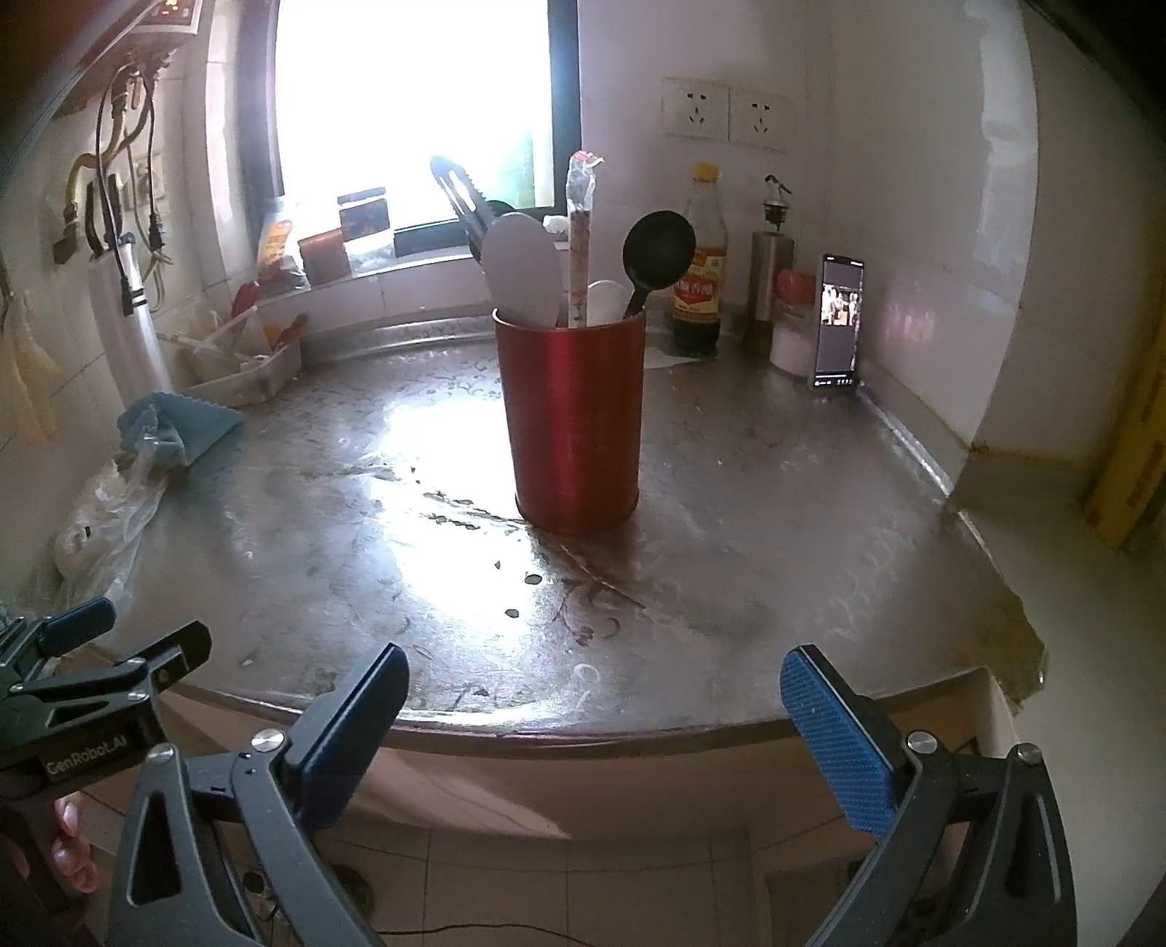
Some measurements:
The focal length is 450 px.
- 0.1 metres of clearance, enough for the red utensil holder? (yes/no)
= Yes.
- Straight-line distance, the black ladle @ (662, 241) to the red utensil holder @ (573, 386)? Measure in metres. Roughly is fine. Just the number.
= 0.10
